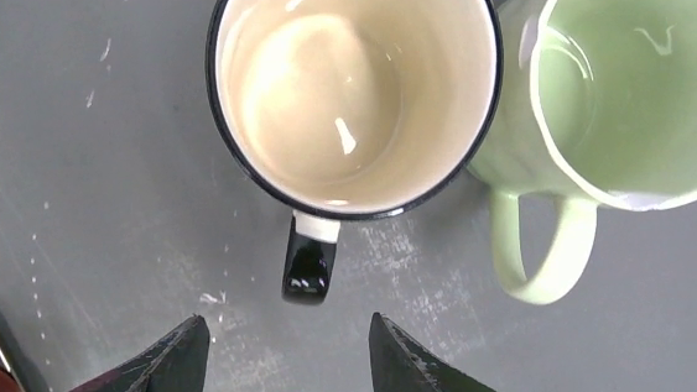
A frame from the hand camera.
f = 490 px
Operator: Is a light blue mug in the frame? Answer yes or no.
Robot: no
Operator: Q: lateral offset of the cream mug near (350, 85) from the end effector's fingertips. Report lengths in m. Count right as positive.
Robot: 0.027
